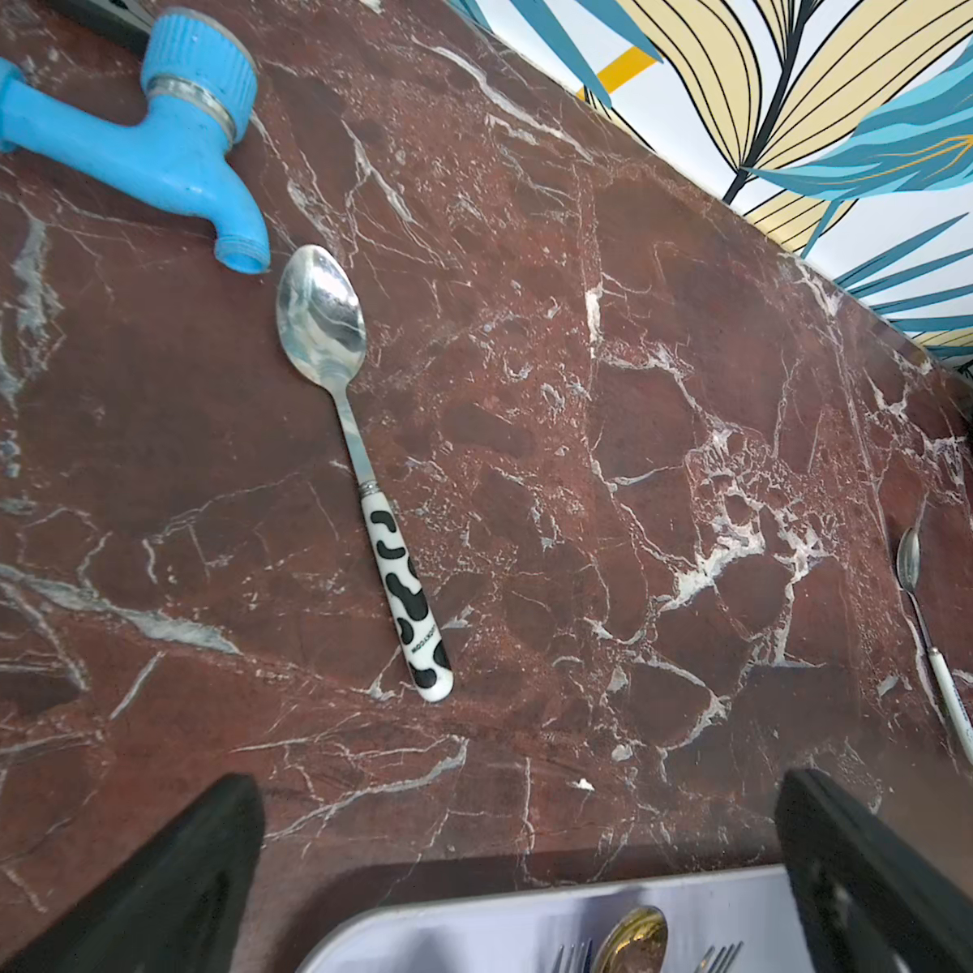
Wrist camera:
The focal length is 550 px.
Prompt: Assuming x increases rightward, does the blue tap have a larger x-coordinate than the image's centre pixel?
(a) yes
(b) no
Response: (b)

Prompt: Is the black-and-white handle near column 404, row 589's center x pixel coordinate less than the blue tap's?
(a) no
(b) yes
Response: (a)

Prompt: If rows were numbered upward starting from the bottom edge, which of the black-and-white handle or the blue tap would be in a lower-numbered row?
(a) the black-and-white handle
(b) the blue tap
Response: (a)

